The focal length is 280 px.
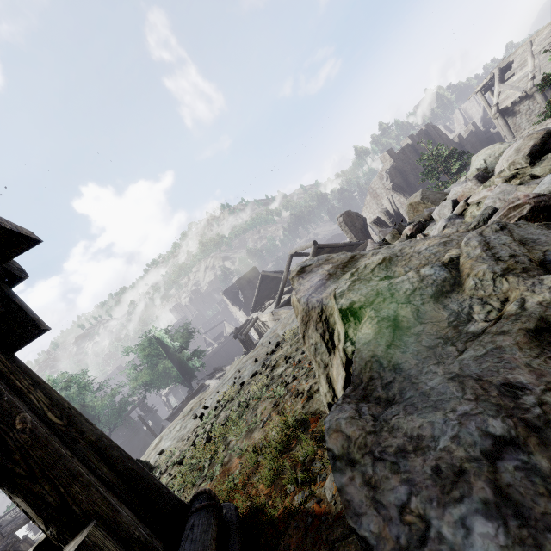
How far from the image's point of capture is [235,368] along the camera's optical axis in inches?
307

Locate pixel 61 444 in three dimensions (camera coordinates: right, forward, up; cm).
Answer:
(-136, 175, -108)

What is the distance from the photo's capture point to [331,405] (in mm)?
2518

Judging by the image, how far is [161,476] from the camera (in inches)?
178

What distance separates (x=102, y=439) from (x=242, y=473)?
1674 mm

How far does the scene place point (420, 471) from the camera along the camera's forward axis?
90 centimetres

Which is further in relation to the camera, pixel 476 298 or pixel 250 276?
pixel 250 276

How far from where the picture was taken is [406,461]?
0.95 metres

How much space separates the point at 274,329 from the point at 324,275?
6072 mm

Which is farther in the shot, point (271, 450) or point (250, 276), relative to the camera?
point (250, 276)

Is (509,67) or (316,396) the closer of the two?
(316,396)

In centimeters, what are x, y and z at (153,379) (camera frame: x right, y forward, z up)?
(-1336, 3022, -1138)

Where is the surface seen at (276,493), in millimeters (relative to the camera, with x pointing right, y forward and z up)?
(12, 2461, -1950)

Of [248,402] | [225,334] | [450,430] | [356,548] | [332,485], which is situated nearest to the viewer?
[450,430]

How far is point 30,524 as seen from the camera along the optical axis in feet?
87.6

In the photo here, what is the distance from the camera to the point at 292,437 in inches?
119

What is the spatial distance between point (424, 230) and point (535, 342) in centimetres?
485

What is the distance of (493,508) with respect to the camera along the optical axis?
0.74 meters

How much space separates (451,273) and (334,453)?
5.35ft

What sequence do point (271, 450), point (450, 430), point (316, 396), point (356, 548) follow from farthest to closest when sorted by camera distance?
point (316, 396) > point (271, 450) > point (356, 548) > point (450, 430)

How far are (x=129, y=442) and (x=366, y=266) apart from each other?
43153mm

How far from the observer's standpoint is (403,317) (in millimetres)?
1802

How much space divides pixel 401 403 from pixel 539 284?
111 centimetres
